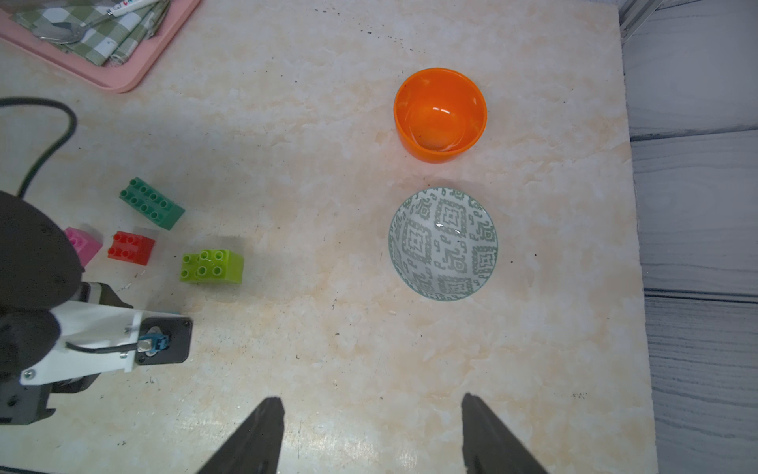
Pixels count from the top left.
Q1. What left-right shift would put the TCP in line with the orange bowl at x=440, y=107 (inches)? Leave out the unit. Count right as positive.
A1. 3.2

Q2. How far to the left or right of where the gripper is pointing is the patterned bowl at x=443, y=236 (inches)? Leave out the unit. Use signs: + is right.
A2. 3.2

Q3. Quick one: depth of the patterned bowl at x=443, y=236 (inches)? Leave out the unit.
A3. 12.5

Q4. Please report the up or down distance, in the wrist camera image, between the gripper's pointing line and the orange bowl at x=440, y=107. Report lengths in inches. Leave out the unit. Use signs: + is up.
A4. 3.5

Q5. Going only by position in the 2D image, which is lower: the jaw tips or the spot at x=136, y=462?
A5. the spot at x=136, y=462

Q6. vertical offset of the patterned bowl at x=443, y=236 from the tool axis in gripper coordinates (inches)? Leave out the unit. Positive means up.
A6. -1.5

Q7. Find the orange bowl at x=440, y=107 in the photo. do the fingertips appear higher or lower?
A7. lower

